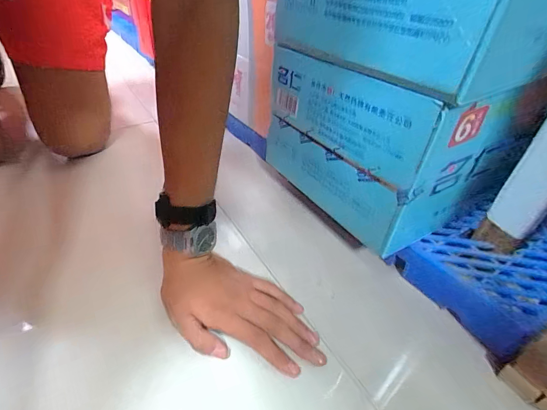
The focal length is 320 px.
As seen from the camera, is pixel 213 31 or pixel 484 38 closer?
pixel 484 38

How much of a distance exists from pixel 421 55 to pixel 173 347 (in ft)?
1.132

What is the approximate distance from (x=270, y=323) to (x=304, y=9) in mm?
320

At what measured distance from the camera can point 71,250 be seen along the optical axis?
16.04 inches

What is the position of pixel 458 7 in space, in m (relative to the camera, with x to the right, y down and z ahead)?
(0.116, -0.126, 0.216)

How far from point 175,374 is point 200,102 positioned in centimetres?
26.9

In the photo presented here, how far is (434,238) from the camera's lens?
15.47 inches

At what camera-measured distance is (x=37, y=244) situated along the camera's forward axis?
40.8 centimetres

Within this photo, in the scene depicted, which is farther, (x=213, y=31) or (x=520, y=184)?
(x=520, y=184)

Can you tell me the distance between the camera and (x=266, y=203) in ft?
1.652

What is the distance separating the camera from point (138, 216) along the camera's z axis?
1.571 feet

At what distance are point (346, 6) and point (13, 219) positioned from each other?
0.520 meters

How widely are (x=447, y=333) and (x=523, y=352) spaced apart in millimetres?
63

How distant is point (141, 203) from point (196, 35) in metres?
0.316

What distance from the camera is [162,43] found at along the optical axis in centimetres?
27.2

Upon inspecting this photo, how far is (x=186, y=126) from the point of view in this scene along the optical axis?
0.297 m

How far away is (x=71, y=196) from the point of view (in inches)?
19.89

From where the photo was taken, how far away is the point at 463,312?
348 millimetres

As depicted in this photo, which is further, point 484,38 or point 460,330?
point 460,330

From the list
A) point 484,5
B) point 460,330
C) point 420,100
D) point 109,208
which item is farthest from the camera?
point 109,208

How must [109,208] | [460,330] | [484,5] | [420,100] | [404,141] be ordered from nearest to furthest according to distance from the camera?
[484,5] < [420,100] < [404,141] < [460,330] < [109,208]

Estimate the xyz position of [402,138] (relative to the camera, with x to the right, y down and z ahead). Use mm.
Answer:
(109, -57, 287)

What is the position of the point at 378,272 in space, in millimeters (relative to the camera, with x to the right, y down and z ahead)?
(130, 85, 415)
